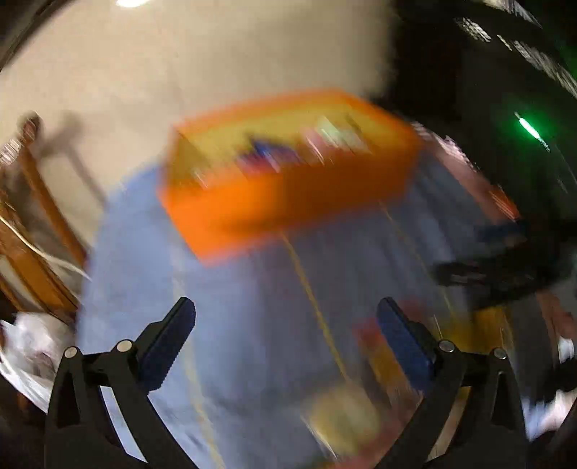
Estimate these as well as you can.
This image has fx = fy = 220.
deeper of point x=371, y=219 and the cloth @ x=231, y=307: Point x=371, y=219.
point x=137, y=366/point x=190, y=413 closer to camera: Point x=137, y=366.
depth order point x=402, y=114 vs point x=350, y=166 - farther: Point x=402, y=114.
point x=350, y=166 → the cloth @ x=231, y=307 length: 22.1 cm.
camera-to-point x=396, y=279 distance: 24.0 cm.
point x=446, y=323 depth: 19.5 cm.
